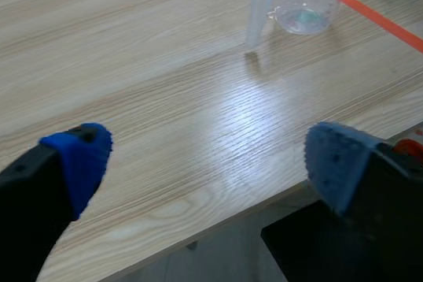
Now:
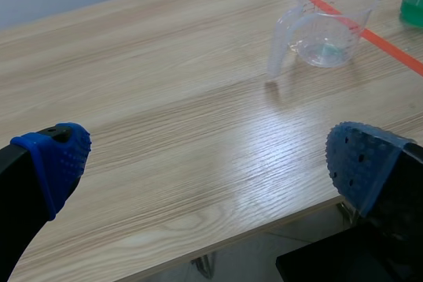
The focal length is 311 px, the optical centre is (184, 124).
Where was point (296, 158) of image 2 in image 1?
[283, 132]
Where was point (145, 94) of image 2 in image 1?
[118, 73]
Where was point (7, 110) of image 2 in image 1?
out of view
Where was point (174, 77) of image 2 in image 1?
[147, 52]
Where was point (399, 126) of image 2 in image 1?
[382, 92]
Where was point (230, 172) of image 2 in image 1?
[216, 152]
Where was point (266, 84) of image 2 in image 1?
[245, 55]
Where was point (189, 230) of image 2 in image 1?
[178, 217]
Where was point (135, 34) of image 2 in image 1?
[100, 6]
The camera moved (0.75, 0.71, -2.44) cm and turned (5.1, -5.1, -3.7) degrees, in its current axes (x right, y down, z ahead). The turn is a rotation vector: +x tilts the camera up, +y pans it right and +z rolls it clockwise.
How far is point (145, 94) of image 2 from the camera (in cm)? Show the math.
Same point in image 1: (118, 73)
Lens distortion: small
With the camera's turn undone = (118, 73) rotated by (-5.1, 5.1, 3.7) degrees = (149, 98)
Disparity in x = 149 − 145 = 4 px, too small to triangulate
Depth by eye ≈ 43.8 cm
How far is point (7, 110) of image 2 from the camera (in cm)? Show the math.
Same point in image 1: out of view, so can't triangulate
Depth by eye ≈ 45.5 cm
